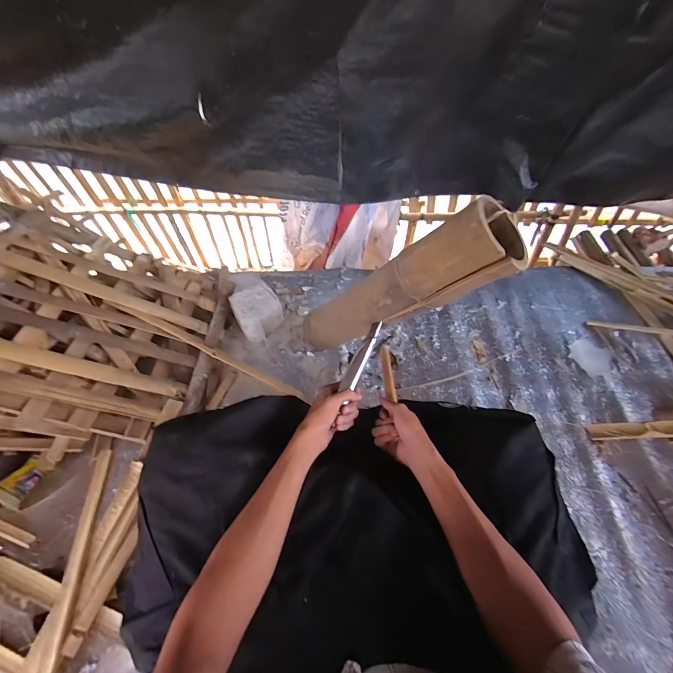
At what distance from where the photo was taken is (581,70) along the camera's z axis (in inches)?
35.97

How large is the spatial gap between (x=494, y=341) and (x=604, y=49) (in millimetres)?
815

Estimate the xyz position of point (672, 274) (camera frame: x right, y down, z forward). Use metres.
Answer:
(0.971, -0.179, 0.951)

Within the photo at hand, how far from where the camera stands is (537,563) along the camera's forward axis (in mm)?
449

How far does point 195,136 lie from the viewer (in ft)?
3.869

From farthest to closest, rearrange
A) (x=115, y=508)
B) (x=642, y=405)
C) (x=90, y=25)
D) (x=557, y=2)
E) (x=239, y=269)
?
(x=239, y=269), (x=90, y=25), (x=557, y=2), (x=642, y=405), (x=115, y=508)

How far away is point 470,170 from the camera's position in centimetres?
118.5

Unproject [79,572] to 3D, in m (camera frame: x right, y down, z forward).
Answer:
(-0.416, 0.381, 0.532)

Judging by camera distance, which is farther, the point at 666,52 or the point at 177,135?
the point at 177,135

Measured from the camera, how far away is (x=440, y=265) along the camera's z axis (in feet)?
1.554

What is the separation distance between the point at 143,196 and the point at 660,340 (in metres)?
2.008

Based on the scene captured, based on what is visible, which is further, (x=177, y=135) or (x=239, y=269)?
(x=239, y=269)

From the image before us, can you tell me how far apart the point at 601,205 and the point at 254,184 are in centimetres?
144.3

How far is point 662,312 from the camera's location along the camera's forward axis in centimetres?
86.9

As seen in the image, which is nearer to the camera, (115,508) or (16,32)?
(115,508)

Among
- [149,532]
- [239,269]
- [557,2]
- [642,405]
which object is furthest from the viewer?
[239,269]

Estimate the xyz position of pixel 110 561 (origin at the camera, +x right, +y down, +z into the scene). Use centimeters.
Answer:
(-37.6, 37.4, 54.7)

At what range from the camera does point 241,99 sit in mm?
1057

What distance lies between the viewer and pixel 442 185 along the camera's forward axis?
4.158ft

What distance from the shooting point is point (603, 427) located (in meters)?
0.688

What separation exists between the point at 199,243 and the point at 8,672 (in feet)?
5.547

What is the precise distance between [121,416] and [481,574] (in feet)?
2.221

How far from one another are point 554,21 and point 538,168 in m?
0.419
